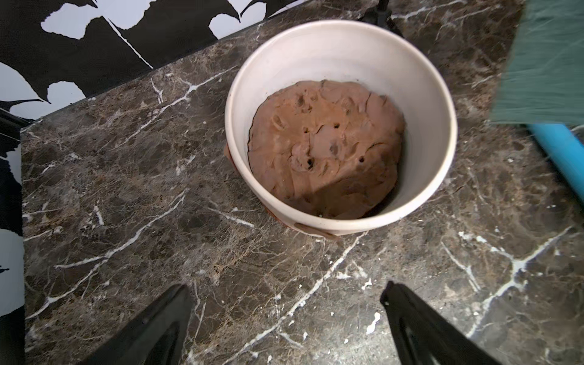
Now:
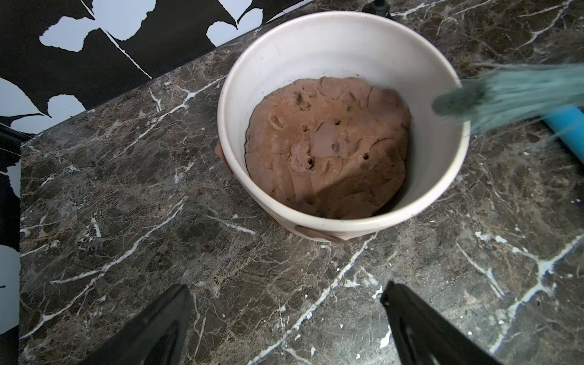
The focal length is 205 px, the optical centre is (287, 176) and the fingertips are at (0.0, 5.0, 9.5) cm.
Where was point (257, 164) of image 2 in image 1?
[259, 162]
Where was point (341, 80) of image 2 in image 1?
[341, 84]
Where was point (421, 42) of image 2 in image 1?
[418, 57]
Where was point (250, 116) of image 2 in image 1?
[253, 116]
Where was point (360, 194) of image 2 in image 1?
[354, 194]
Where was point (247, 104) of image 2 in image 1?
[251, 104]
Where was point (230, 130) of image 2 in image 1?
[235, 128]
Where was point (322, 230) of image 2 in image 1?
[319, 228]
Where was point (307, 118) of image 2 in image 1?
[307, 120]
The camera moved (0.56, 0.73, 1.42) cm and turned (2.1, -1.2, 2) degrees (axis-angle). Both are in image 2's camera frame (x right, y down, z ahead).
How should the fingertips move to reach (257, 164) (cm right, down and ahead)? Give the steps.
Match in image 1: (259, 162)
Lens distortion: small
Corrected for the turn = (259, 162) rotated by (-2.1, 1.2, -2) degrees = (263, 170)
Parallax in x = 263 - 257 = 6 px, too small to triangulate
Depth: about 21.9 cm
Right of the camera = (x - centre x) * depth / focal length = (257 - 287) * 21.9 / 205 = -3.2 cm
Down from the camera = (y - centre y) * depth / focal length = (164 - 176) * 21.9 / 205 = -1.3 cm
Offset = (right, down, depth) - fingertips = (-3.2, -1.3, 21.9) - (0.0, 5.0, 9.5) = (-3.2, -6.3, 12.4) cm
If I closed now, would that point be between the fingertips? no
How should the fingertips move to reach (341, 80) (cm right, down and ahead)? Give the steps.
Match in image 1: (341, 84)
Lens distortion: small
Corrected for the turn = (341, 84) rotated by (-2.1, 1.2, -2) degrees = (342, 91)
Parallax in y = 91 - 80 = 11 px
Pixels from centre = 91 - 176 = -85 px
Depth = (focal length * move down - pixels from centre * move ahead) / parallax = (205 * 0.73 - (-85) * 1.42) / 11 = (149.65 - (-120.7)) / 11 = 270.35 / 11 = 24.6 cm
Right of the camera: about 6.5 cm
Down from the camera: about -10.8 cm
Offset = (right, down, depth) - fingertips = (6.5, -10.8, 24.6) - (0.0, 5.0, 9.5) = (6.5, -15.8, 15.1) cm
If I closed now, would that point be between the fingertips? no
